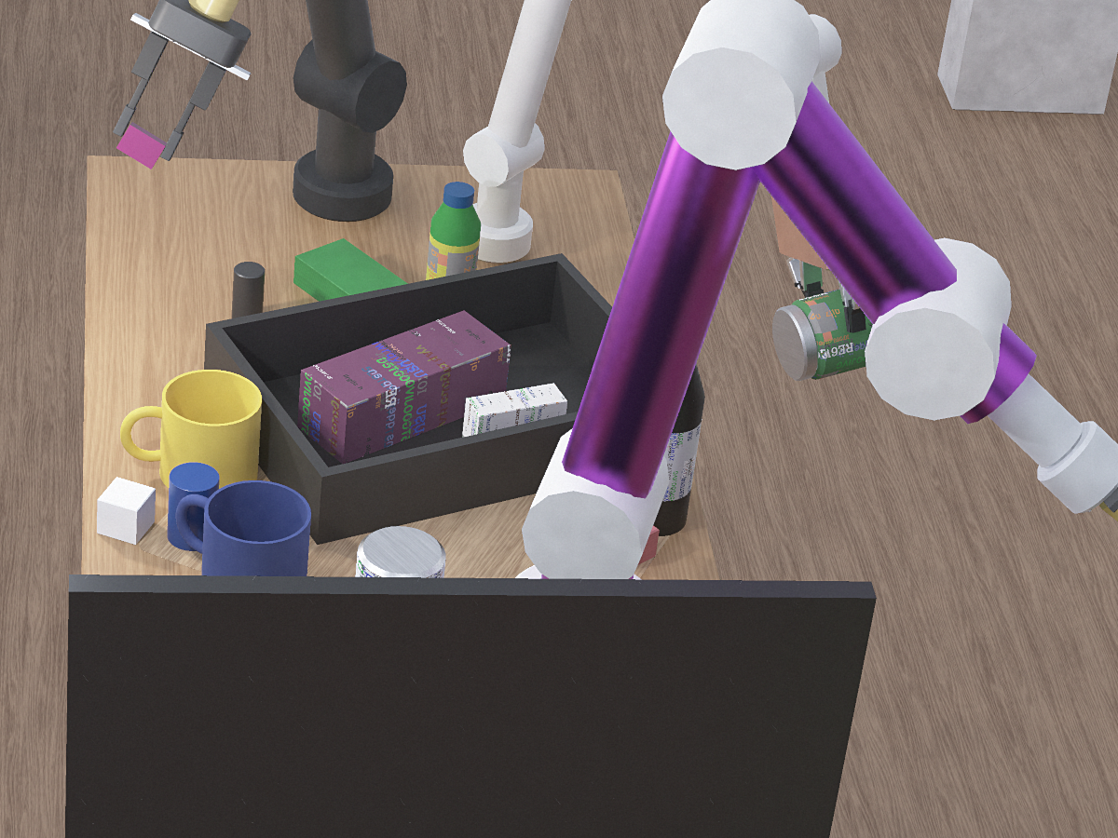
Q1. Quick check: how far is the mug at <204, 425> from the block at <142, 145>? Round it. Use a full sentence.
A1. Measured point to point, the mug at <204, 425> and the block at <142, 145> are 0.3 m apart.

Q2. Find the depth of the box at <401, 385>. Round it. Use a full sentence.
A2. The range from the camera to the box at <401, 385> is 2.9 m.

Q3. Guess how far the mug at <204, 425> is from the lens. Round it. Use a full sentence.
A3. Judging by eye, the mug at <204, 425> is 2.8 m from the camera.

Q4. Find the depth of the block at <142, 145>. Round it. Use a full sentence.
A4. The depth of the block at <142, 145> is 3.0 m.

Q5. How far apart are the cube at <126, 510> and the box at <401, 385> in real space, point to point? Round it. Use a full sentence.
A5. A string stretched from the cube at <126, 510> to the box at <401, 385> would measure 0.3 m.

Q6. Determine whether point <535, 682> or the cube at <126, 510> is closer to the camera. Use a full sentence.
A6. Between point <535, 682> and the cube at <126, 510>, the one more in the foreground is point <535, 682>.

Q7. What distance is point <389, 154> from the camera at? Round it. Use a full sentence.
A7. Looking through the camera, point <389, 154> is about 5.3 m away.

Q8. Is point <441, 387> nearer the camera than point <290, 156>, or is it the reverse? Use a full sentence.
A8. Of point <290, 156> and point <441, 387>, the one nearer the lens is point <441, 387>.

